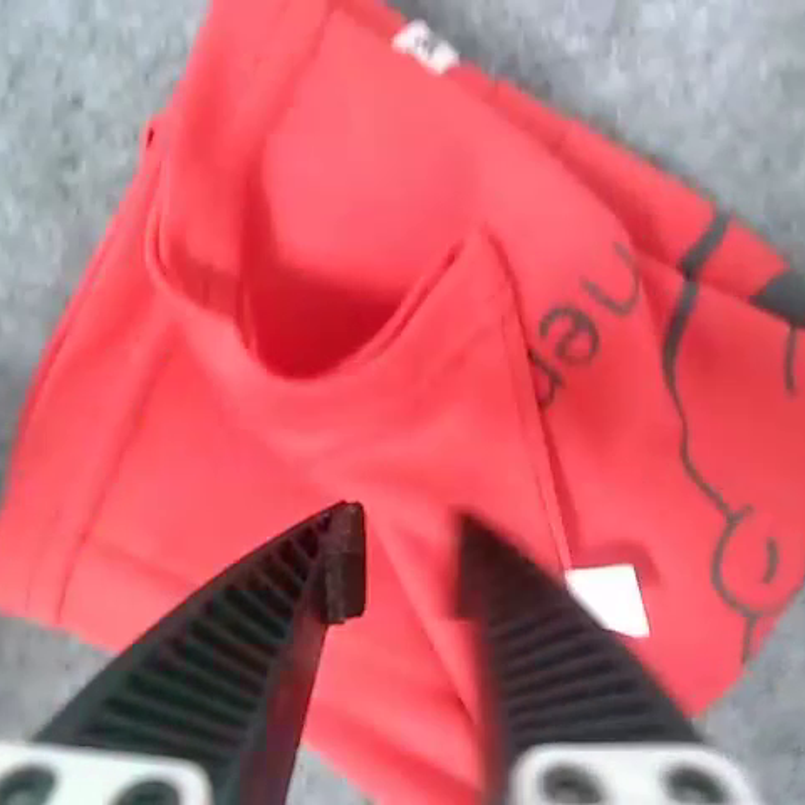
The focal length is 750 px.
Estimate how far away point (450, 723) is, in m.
0.19
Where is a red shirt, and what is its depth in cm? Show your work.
Pixel: (368, 319)
Opposite edges: (93, 256), (782, 611)
Size in the image = sqrt((782 - 93)**2 + (611 - 256)**2) = 775 px
True size ~ 18.1 cm
Distance = focal length * true size / size in the image = 750 * 18.1 / 775 = 17.5 cm
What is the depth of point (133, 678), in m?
0.09
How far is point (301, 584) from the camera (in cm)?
11.0
